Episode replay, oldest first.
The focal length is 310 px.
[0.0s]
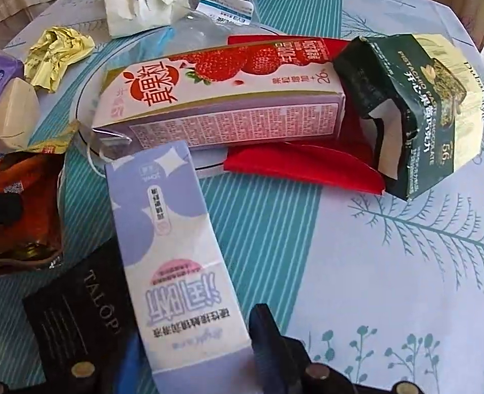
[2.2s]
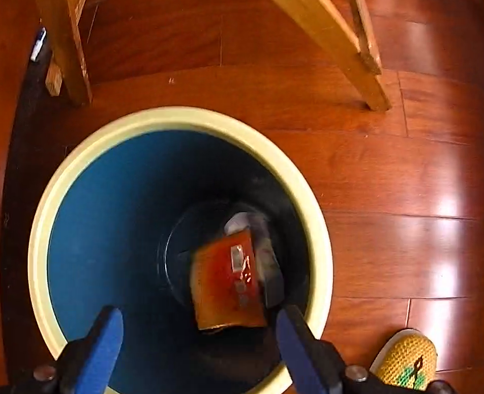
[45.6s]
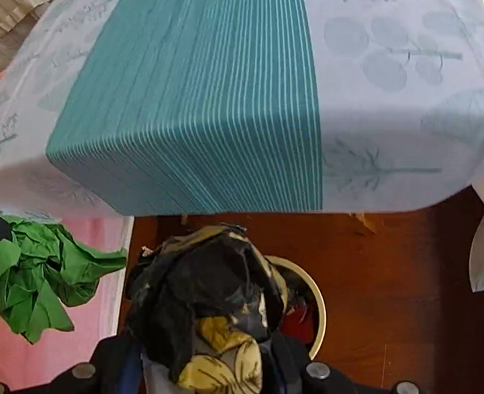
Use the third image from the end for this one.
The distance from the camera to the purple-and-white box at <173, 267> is 0.103 metres.
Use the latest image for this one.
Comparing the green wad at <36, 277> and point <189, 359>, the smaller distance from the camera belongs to point <189, 359>.
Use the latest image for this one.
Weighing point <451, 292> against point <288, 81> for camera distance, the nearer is point <288, 81>.
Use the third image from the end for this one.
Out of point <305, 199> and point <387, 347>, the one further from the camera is point <305, 199>.
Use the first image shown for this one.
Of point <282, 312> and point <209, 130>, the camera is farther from point <209, 130>.
